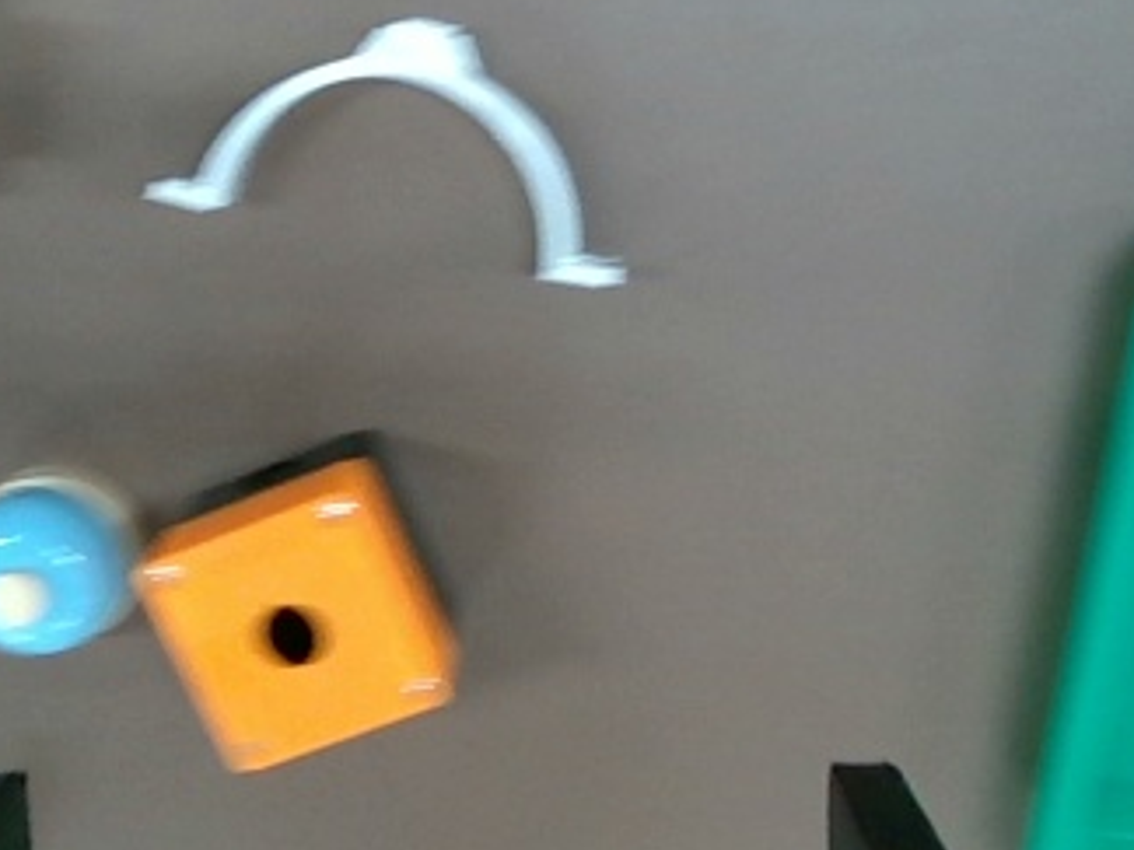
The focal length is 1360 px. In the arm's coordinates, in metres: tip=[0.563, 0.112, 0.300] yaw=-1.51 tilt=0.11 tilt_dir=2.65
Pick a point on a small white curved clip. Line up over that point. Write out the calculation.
Small white curved clip: at (428, 57)
Where the gripper would land: (530, 288)
Error right in the image ≈ -0.031 m
Error up in the image ≈ 0.078 m
Image right, in the arm's axes = (cos(yaw), sin(yaw)) = (cos(-1.51), sin(-1.51)) = (0.061, -0.998)
Image up, in the arm's axes = (-sin(yaw), cos(yaw)) = (0.998, 0.061)
Move = error right × image right + error up × image up = -0.031 × (0.061, -0.998) + 0.078 × (0.998, 0.061) = (0.076, 0.036) m
New position = tip + move = (0.563, 0.112) + (0.076, 0.036) = (0.639, 0.148) m
Length of the move = √(0.076² + 0.036²) = 0.084 m
Lined up before the move (within 0.02 m)? 0.084 ≥ 0.02, so no
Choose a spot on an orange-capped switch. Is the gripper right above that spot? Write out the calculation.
Orange-capped switch: at (288, 592)
Where the gripper would land: (530, 288)
Error right in the image ≈ -0.073 m
Error up in the image ≈ -0.086 m
Image right, in the arm's axes = (cos(yaw), sin(yaw)) = (cos(-1.51), sin(-1.51)) = (0.061, -0.998)
Image up, in the arm's axes = (-sin(yaw), cos(yaw)) = (0.998, 0.061)
Move = error right × image right + error up × image up = -0.073 × (0.061, -0.998) + (-0.086) × (0.998, 0.061) = (-0.090, 0.068) m
New position = tip + move = (0.563, 0.112) + (-0.090, 0.068) = (0.473, 0.180) m
Length of the move = √((-0.090)² + 0.068²) = 0.113 m
Lined up (within 0.02 m)? 0.113 ≥ 0.02, so no
